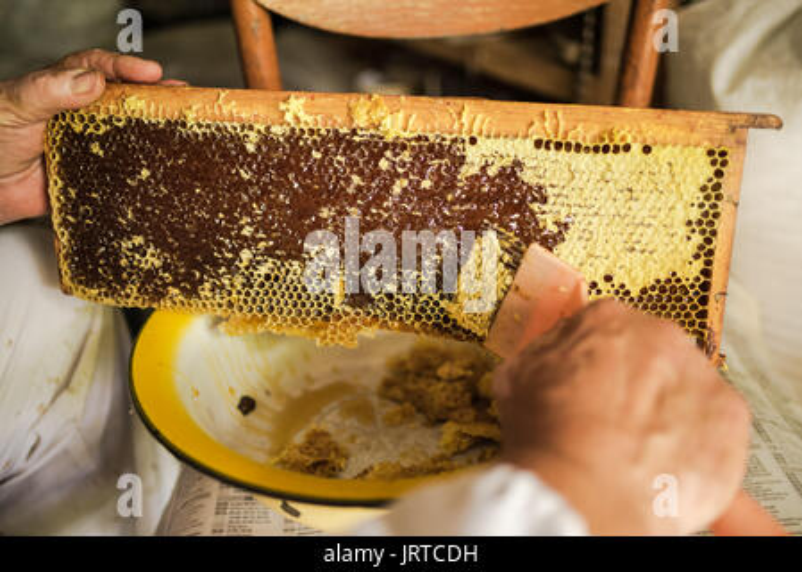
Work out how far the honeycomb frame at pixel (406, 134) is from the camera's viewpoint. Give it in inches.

roughly 19 in

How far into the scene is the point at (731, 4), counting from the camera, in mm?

roughly 614 mm

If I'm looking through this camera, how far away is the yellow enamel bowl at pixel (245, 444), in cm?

roughly 54 cm

